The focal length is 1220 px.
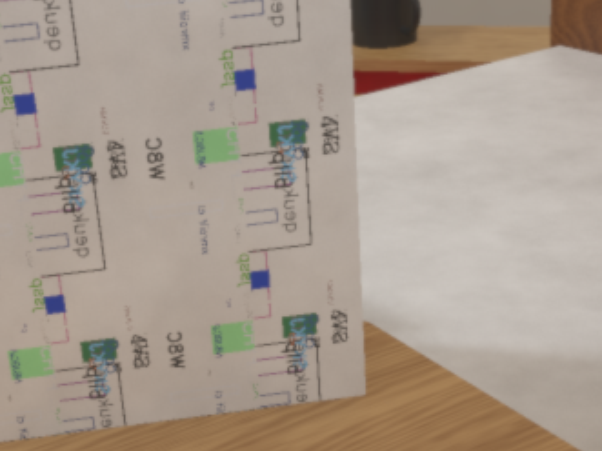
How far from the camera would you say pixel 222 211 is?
49.2 cm

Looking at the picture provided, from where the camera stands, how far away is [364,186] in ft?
2.561

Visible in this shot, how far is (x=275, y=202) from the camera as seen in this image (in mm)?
494

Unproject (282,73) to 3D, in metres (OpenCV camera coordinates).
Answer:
(-0.007, -0.059, 0.475)

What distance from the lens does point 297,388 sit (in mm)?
527

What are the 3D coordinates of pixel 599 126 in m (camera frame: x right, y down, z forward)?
(0.206, -0.069, 0.864)

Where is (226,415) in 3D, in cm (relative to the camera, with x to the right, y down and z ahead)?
(-3.2, 8.2, 52.5)

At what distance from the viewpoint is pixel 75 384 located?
1.667 ft

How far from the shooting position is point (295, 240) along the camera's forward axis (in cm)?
50.2

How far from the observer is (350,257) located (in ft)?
1.670

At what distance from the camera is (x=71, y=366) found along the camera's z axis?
19.87 inches

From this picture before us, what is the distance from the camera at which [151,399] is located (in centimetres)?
51.7

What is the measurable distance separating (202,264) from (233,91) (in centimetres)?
7.4
